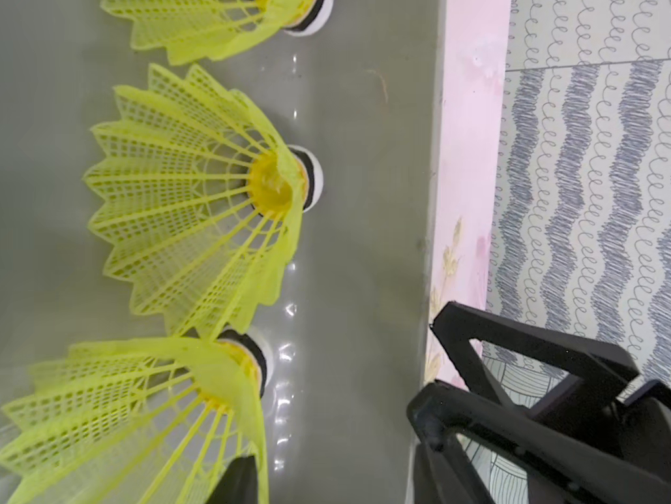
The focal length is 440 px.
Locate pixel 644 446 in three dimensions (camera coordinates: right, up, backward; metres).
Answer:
(0.111, -0.065, -0.160)

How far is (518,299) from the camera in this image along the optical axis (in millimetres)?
566

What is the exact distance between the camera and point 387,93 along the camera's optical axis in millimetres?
163

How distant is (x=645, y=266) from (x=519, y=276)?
0.439 ft

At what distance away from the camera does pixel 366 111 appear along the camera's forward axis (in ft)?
0.553

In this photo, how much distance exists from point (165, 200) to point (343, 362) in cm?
10.0

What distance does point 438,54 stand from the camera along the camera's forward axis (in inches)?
6.05

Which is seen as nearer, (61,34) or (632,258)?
(61,34)

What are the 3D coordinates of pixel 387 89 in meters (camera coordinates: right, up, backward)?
(0.019, 0.058, -0.163)

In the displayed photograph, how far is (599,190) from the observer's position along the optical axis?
1.612 ft

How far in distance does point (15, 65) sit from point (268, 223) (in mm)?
74

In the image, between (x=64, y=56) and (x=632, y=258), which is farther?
(x=632, y=258)

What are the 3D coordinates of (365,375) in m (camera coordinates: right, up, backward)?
(0.013, -0.048, -0.188)

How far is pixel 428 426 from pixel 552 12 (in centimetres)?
50.5

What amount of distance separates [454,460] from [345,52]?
5.58 inches

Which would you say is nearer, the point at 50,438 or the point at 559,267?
the point at 50,438

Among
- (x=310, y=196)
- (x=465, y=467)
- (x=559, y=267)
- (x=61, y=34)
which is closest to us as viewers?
(x=61, y=34)

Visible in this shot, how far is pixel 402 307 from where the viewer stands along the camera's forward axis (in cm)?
17.6

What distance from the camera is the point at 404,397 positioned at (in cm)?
18.1

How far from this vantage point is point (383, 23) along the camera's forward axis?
0.521 feet

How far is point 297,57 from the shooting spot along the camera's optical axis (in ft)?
0.569

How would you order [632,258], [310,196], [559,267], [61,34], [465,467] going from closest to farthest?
[61,34] → [465,467] → [310,196] → [632,258] → [559,267]

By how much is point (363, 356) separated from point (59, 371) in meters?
0.110
